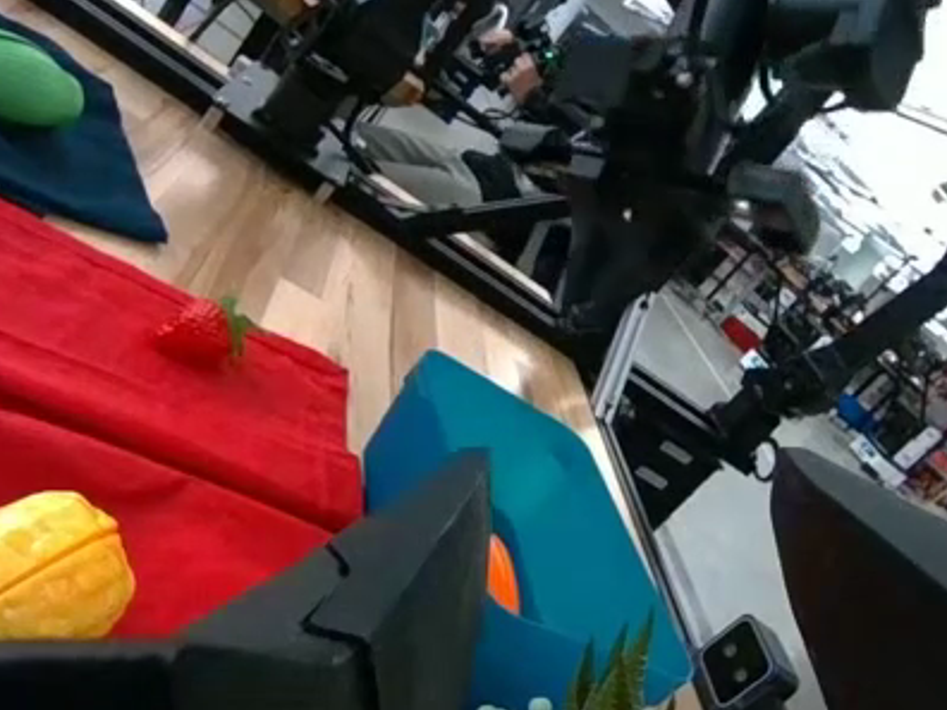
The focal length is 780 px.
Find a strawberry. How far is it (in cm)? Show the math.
Location: (202, 335)
Edges: (176, 360), (237, 311)
Span in pixels = sqrt((237 - 176)^2 + (360 - 311)^2) = 78 px
Physical span: about 3.8 cm
Depth = focal length * physical span / span in pixels = 780 * 3.8 / 78 = 38.0 cm
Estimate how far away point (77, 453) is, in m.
0.28
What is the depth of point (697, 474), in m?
0.94
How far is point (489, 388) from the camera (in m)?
0.45
